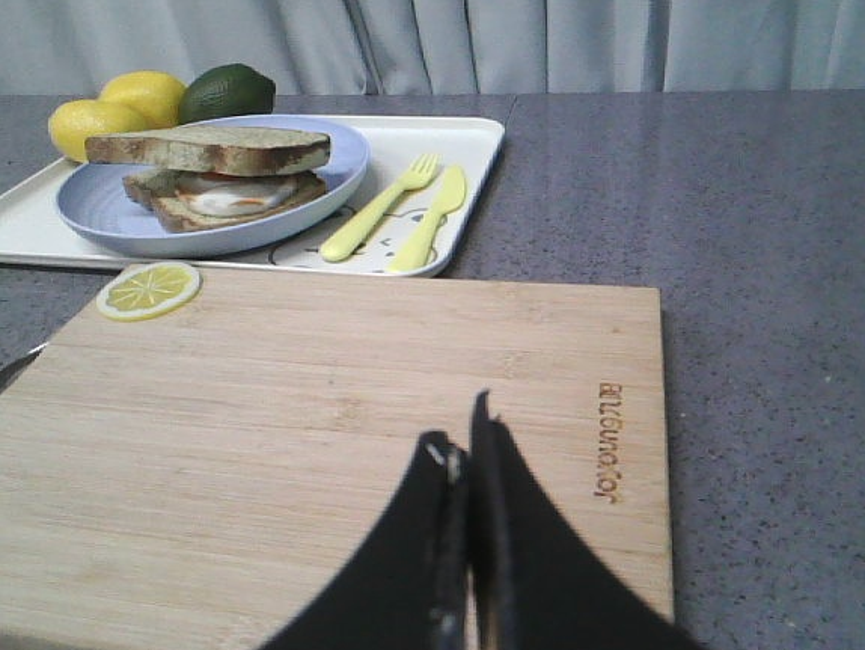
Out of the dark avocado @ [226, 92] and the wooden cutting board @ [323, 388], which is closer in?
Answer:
The wooden cutting board.
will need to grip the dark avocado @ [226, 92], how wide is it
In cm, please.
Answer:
4.6 centimetres.
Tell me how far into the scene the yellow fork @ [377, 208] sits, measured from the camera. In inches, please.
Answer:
20.9 inches.
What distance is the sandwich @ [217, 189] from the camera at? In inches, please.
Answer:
19.7 inches.
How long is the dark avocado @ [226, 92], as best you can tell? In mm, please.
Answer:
78 millimetres.
